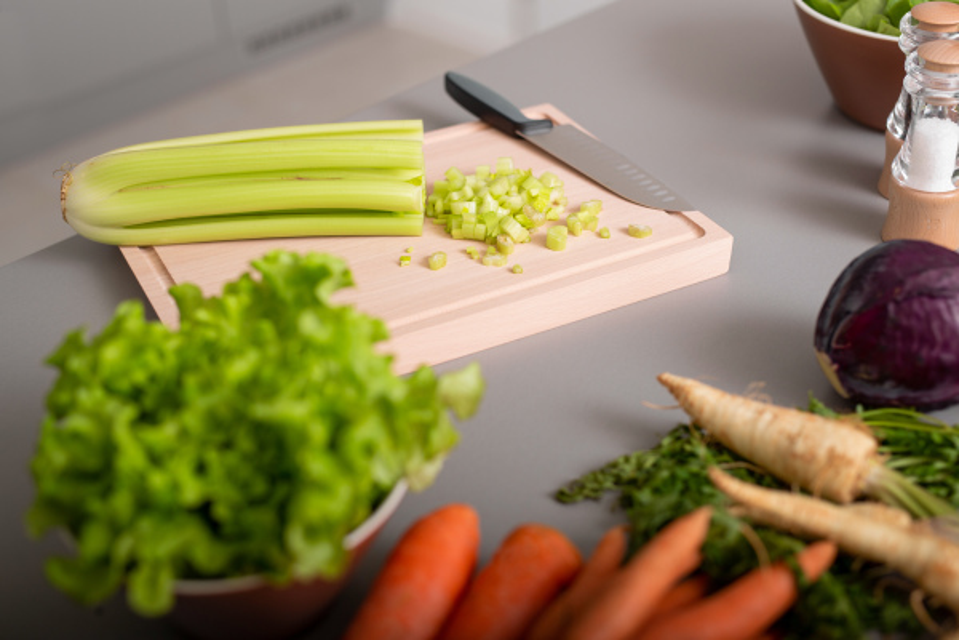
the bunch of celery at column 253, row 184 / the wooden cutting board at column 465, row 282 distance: 16.1 cm
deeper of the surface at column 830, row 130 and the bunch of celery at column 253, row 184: The surface at column 830, row 130
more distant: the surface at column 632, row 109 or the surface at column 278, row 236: The surface at column 632, row 109
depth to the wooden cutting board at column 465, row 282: 90.5 cm
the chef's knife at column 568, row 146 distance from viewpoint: 103.1 cm
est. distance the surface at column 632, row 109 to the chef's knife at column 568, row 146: 13.1 cm
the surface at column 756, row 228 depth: 99.4 cm
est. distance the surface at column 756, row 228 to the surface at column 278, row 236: 32.4 cm
